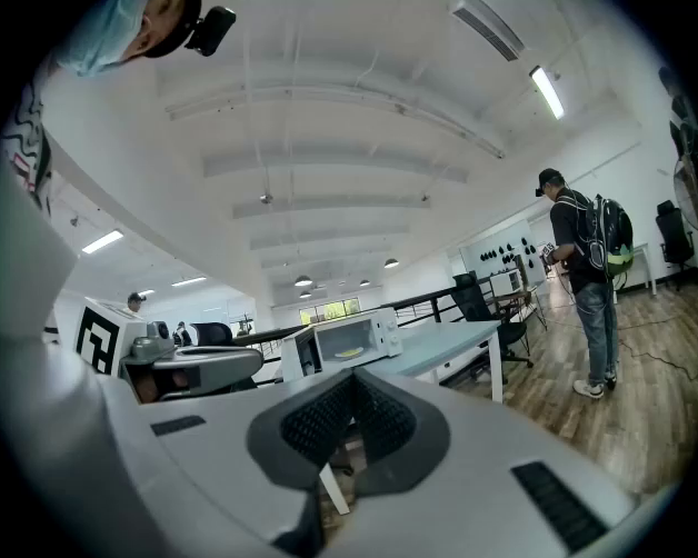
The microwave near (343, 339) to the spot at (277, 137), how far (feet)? 9.4 ft
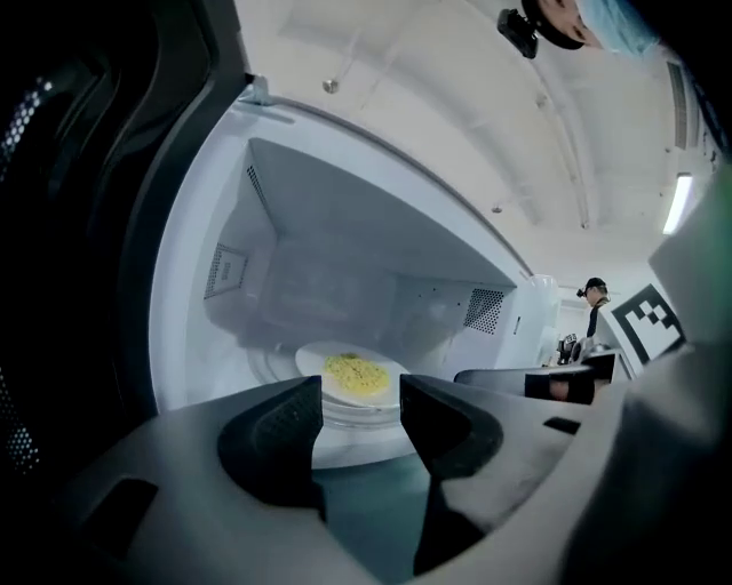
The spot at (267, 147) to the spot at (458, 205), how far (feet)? 0.4 ft
